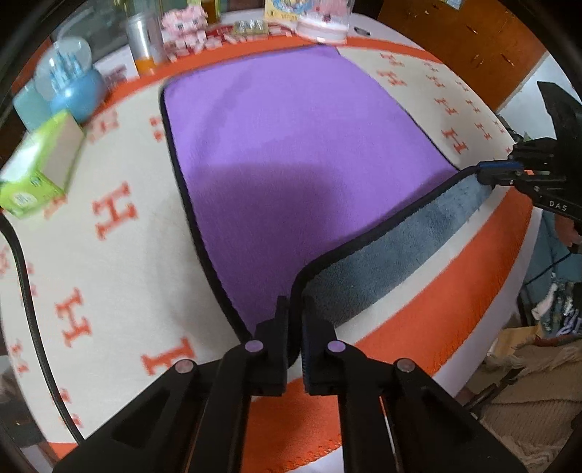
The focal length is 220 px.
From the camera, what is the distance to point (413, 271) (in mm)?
170

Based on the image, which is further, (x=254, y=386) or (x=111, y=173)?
(x=111, y=173)

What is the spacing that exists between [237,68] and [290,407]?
36.0 centimetres

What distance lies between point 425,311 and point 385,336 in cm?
4.6

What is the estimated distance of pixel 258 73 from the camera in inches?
8.48

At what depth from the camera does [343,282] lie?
0.145 m

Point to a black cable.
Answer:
(26,291)

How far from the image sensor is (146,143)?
6.95 inches

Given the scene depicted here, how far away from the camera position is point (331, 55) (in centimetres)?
25.2

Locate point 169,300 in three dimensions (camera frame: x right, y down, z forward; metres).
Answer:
(-0.087, 0.039, 0.142)

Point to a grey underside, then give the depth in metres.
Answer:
(382,255), 0.157 metres

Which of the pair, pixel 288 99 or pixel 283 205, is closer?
pixel 283 205

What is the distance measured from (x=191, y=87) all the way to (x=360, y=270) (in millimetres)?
268

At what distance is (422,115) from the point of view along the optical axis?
0.247m

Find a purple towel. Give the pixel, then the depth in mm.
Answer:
(291, 153), 183 mm

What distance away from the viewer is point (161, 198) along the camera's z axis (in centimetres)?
16.2

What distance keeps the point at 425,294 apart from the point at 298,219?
127 millimetres

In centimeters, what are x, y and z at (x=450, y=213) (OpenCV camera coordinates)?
(16.0, -3.3, 18.1)

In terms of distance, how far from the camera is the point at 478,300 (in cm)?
17.3
